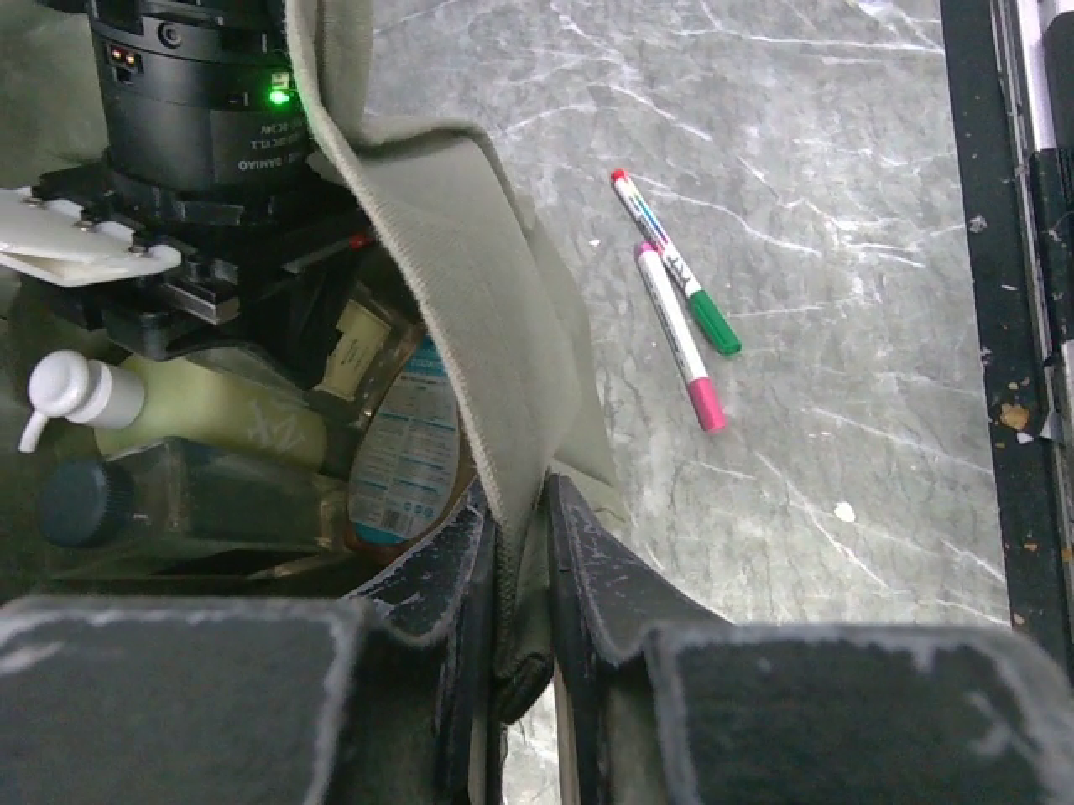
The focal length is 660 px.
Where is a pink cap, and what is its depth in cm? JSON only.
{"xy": [702, 394], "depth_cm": 37.2}
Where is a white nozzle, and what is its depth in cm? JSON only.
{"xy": [91, 393], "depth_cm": 27.5}
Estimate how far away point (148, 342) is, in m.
0.19
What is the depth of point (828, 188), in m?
0.39
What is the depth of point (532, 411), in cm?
15.5
